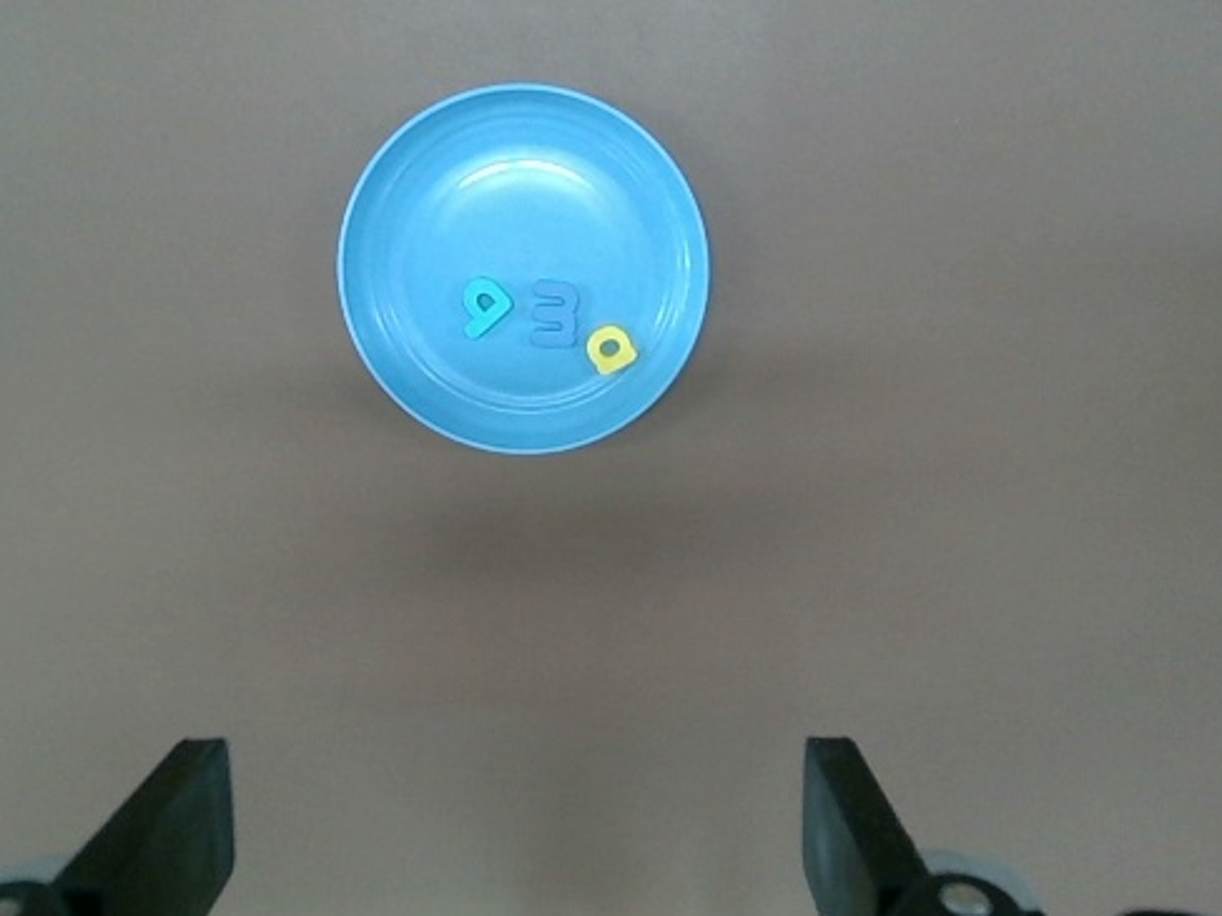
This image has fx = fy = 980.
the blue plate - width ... 19.7 cm
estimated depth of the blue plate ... 53.2 cm
